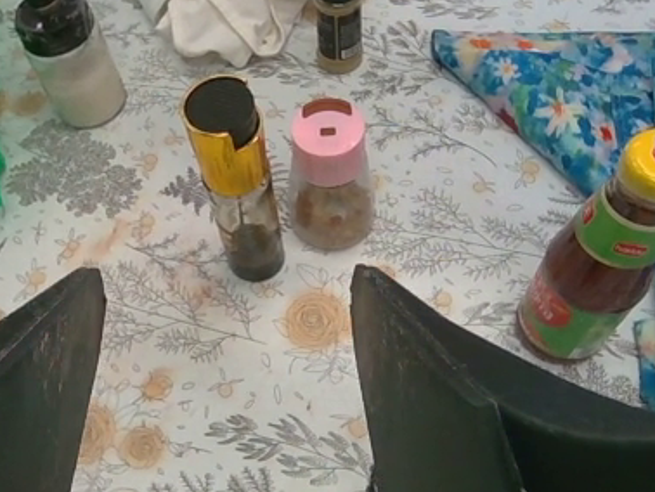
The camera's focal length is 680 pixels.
Now find how far the pink-capped jar at pixel [331, 184] is from the black-capped bottle at pixel [59, 32]. I need it in inches. Tell me briefly. Estimated: 9.1 inches.
How wide is the pink-capped jar where the fingers would close on it (inches)? Tell me briefly. Probably around 1.9 inches.
Camera-to-pink-capped jar range (inches)? Tell me briefly. About 17.1 inches.
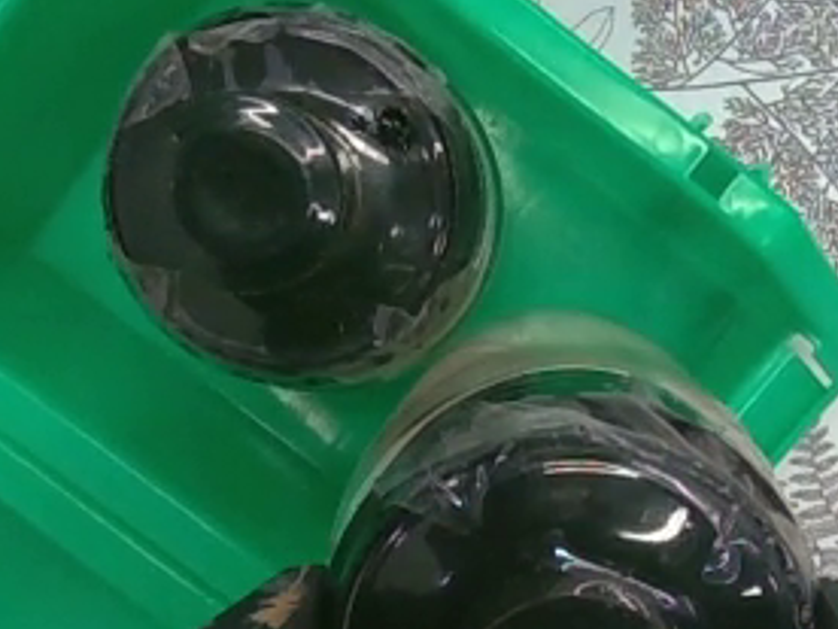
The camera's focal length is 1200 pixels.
How wide is the dark bottle at pixel [296, 174] where the fingers would close on it (inches)? Tell me briefly. Probably around 2.3 inches.
Camera-to-dark bottle at pixel [296, 174] range (inches)? Tell me briefly. About 6.4 inches.
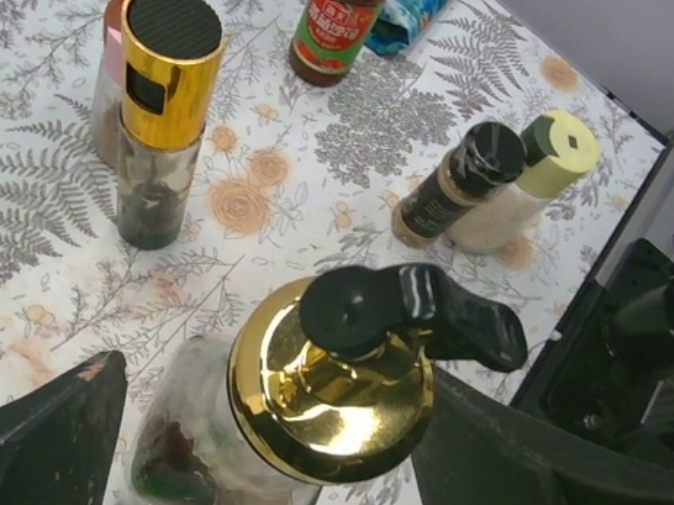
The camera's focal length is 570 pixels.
How wide is the black cap at pixel [489, 158] where the fingers would close on it (inches)? Tell me briefly. Probably around 1.8 inches.
Camera-to-gold-capped bottle at pixel [304, 403] range (inches)? Tell me briefly. About 3.3 inches.
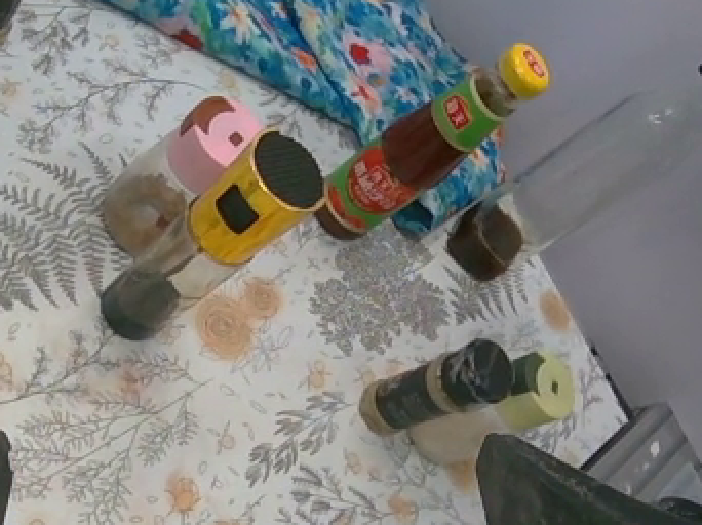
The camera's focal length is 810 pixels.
How wide is the hot sauce bottle at pixel [423, 146] where the fingers would close on it (inches)? Tell me briefly. Probably around 1.8 inches.
Camera-to-hot sauce bottle at pixel [423, 146] range (inches)? Tell me briefly. About 20.6 inches.
